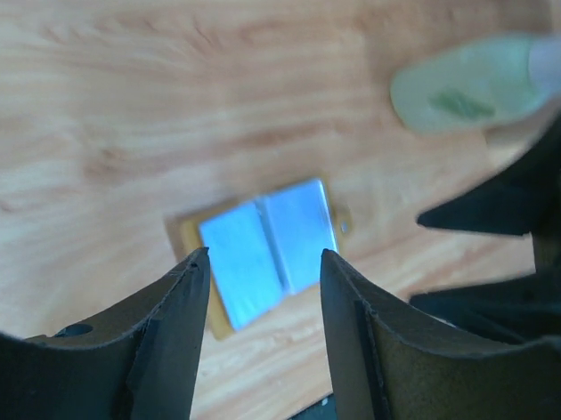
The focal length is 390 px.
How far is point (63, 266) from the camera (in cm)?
27.9
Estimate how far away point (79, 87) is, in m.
0.28
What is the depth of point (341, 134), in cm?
39.3
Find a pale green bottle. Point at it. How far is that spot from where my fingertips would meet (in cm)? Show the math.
Where the fingertips would meet: pixel (264, 255), depth ~ 14.9 cm
Pale green bottle: pixel (487, 82), depth ~ 32.8 cm
Ahead = object depth - fingertip depth = 32.8 - 14.9 = 17.9 cm
Right of the fingertips ~ 19.0 cm
Down from the fingertips ~ -12.8 cm
Straight-line distance = sqrt(ahead**2 + right**2 + down**2) = sqrt(17.9**2 + 19.0**2 + (-12.8)**2) = 29.1 cm
